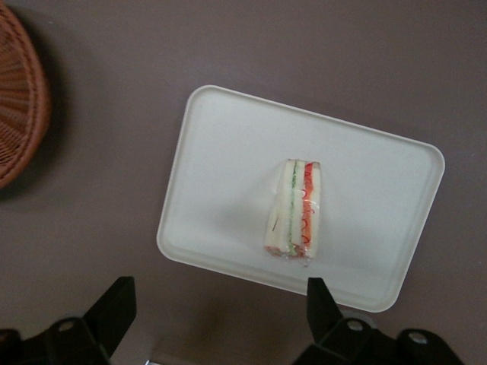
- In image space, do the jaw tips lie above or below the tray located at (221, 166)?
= below
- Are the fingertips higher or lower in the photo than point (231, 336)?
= higher
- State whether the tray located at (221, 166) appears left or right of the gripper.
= left
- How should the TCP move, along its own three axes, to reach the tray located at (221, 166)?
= 0.9 inches to the left; 1.4 inches up; 10.8 inches forward
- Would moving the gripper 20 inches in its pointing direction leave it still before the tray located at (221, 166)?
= no
